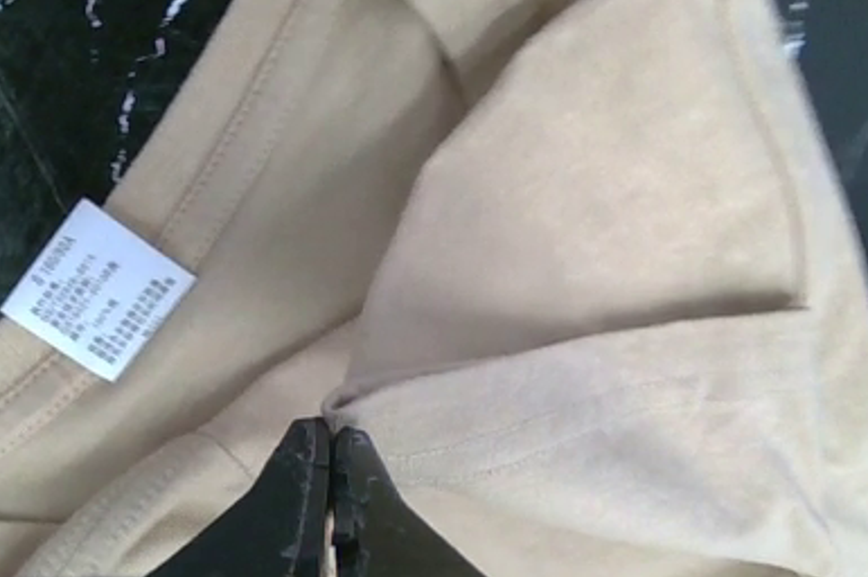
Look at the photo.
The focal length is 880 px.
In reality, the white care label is 2.9 centimetres wide.
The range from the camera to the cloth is 20.6 centimetres.
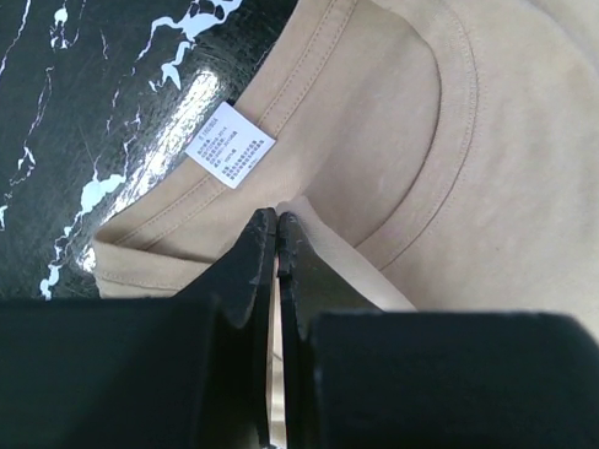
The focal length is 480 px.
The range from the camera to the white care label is 22.3 centimetres.
